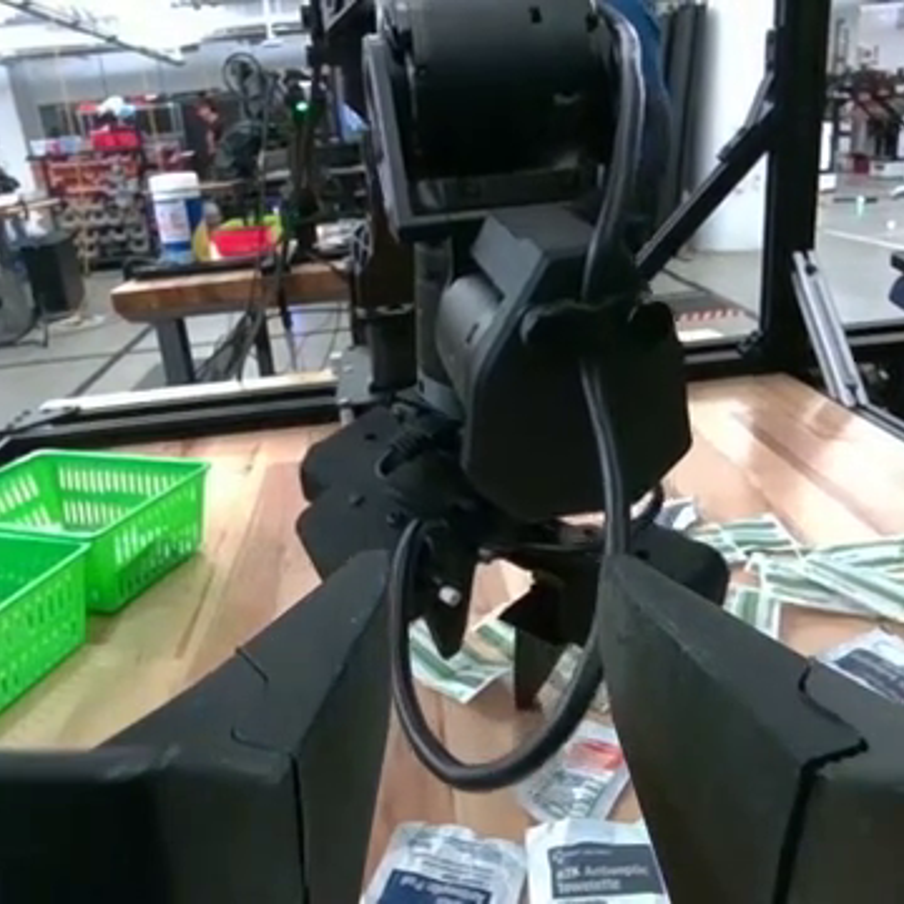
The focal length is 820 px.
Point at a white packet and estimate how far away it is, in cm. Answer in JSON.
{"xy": [445, 865], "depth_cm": 29.2}
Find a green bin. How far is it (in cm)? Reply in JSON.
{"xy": [33, 490], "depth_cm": 57.8}
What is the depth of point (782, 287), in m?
0.75
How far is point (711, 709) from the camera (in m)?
0.07
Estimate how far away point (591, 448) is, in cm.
21.7
